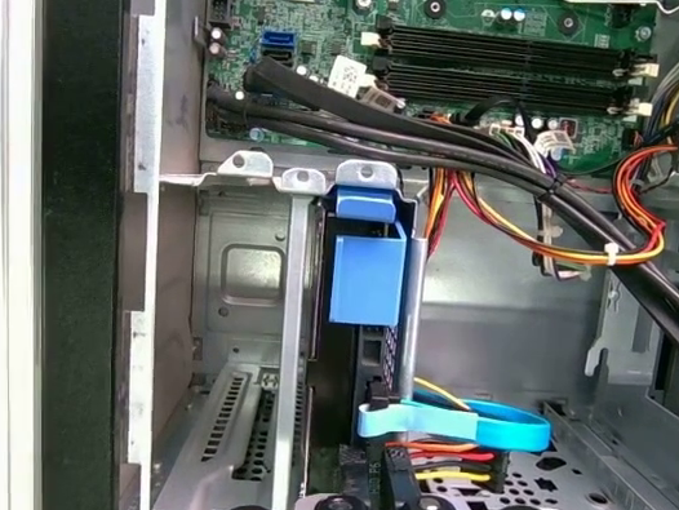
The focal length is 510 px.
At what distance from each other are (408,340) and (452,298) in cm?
16.0

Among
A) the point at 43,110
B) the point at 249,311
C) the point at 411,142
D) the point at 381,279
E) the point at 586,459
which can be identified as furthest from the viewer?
the point at 249,311

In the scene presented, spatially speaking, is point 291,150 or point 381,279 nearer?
point 381,279

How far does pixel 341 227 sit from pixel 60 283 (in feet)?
0.250

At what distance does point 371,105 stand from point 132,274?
12.3cm

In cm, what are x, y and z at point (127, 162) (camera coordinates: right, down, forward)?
(-5.4, -2.4, 13.0)

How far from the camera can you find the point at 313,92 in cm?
21.3

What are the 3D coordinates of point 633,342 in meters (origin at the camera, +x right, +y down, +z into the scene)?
(0.153, 0.046, 0.263)

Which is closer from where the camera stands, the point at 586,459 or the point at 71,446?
the point at 71,446

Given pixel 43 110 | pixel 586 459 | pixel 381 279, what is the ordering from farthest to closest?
pixel 586 459, pixel 381 279, pixel 43 110

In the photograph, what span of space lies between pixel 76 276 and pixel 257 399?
0.514 ft

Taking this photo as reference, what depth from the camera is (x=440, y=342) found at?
320mm

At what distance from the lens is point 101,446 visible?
13.7 centimetres

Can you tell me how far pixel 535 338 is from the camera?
32.3cm

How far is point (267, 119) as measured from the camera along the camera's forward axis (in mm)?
224

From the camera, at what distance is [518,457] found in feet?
0.870

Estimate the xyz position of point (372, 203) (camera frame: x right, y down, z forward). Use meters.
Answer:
(0.009, -0.014, 0.142)

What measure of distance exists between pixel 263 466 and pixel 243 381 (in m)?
0.084

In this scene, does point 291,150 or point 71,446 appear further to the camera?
point 291,150

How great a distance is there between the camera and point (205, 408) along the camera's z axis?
0.251 m

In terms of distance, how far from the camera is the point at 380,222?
156mm

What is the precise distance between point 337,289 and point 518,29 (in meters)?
0.209

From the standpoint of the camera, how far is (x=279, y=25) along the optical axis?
272mm
